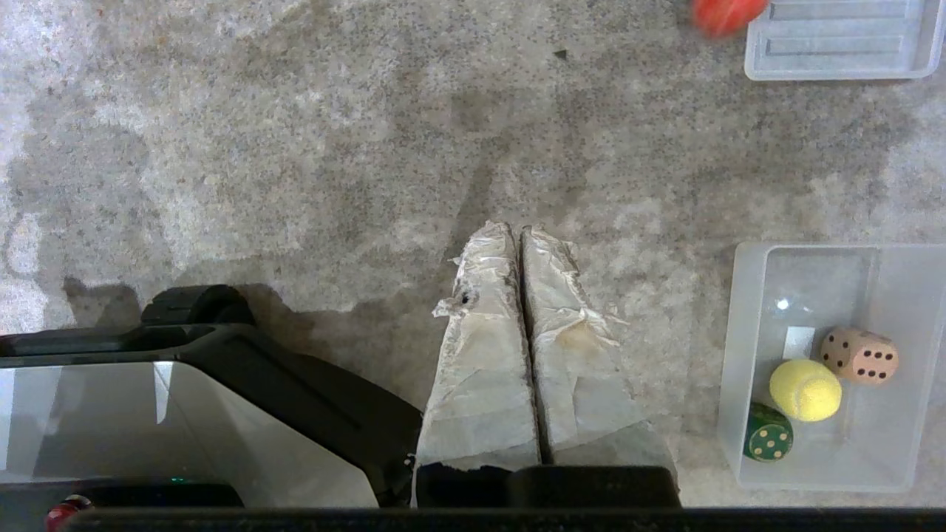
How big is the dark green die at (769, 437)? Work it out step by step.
Actual size ≈ 6.0 cm
Endpoints: (766, 461), (773, 408)
Apparent size = √((773 - 766)² + (461 - 408)²) = 53 px
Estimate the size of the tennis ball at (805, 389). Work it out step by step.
Actual size ≈ 6.9 cm
Endpoints: (805, 358), (805, 422)
Apparent size = 422 - 358 = 64 px
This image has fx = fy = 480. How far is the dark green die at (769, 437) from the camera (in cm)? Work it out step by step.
Depth = focal length × actual size / apparent size = 480 × 6.0 / 53 = 54.3 cm
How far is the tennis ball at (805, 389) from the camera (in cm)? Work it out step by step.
Depth = focal length × actual size / apparent size = 480 × 6.9 / 64 = 51.8 cm
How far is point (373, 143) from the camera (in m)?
0.534
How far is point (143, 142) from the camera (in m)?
0.551
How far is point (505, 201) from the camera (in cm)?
53.9
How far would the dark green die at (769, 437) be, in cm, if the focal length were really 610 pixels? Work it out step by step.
Depth = focal length × actual size / apparent size = 610 × 6.0 / 53 = 69.1 cm
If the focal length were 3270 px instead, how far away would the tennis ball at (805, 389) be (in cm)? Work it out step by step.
Depth = focal length × actual size / apparent size = 3270 × 6.9 / 64 = 352.5 cm
